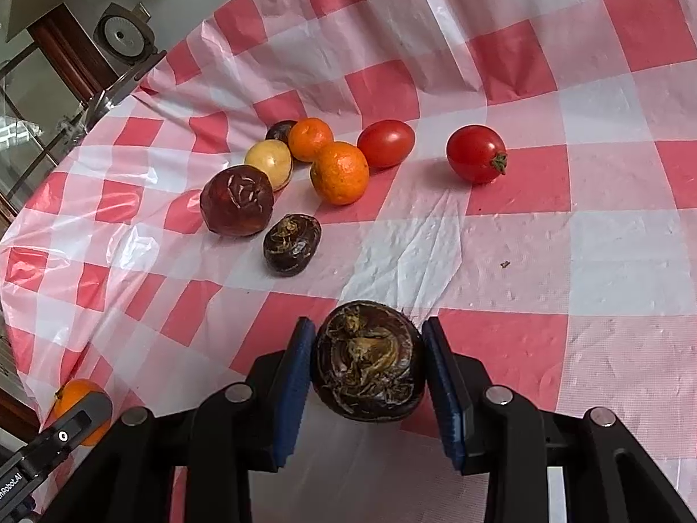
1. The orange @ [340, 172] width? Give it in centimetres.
I'd put it at 3.7 cm.
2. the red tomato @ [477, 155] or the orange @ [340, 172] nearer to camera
That would be the red tomato.
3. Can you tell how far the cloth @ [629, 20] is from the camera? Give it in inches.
Depth: 5.5 in.
